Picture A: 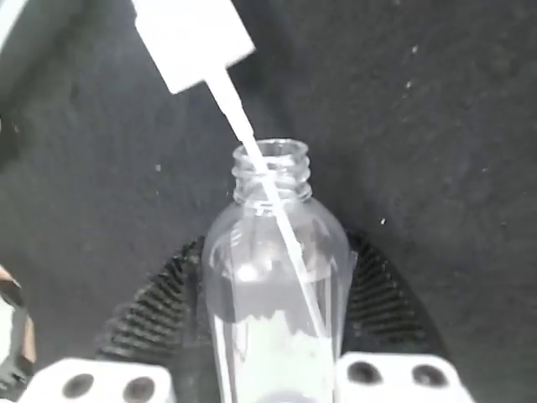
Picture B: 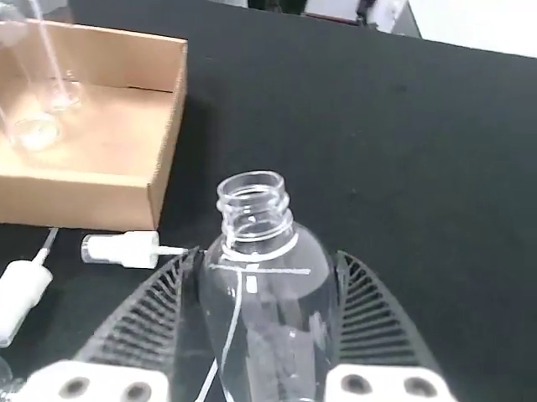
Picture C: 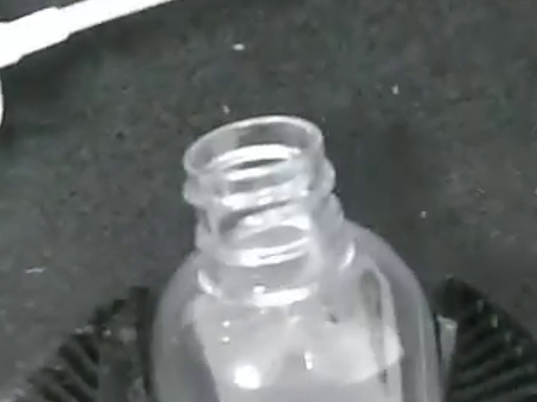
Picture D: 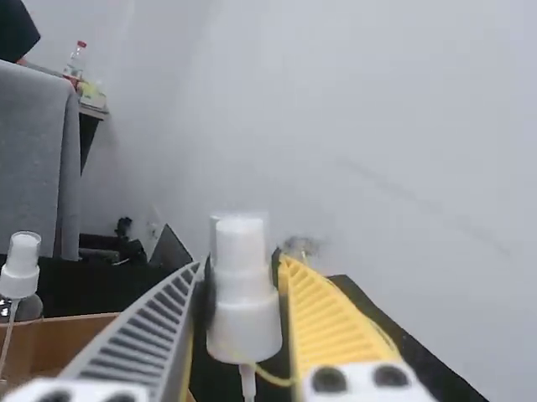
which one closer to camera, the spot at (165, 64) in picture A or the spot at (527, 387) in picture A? The spot at (165, 64) in picture A.
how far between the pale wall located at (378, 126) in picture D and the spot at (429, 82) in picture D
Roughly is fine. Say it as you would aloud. Five inches.
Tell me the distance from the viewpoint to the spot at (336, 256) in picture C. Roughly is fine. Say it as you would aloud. Five inches.
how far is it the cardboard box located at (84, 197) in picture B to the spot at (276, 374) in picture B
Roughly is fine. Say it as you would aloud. Seven inches.
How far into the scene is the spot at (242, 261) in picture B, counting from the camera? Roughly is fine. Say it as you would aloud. Four inches.
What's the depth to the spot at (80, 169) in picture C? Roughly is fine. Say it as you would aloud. Five inches.
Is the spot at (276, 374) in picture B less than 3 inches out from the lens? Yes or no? No.
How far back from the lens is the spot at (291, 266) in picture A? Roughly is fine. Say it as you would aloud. Four inches.
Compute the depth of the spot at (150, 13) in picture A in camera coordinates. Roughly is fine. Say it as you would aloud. Four inches.
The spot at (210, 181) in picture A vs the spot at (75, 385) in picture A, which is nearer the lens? The spot at (75, 385) in picture A.
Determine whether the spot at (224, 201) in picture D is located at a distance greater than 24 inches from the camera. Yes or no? Yes.
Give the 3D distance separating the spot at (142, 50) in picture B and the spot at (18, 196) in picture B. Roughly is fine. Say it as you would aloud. Six inches.
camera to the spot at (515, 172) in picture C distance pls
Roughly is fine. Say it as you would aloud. Five inches.
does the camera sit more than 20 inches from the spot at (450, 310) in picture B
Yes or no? No.
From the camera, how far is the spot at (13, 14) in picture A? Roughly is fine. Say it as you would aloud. Four inches.
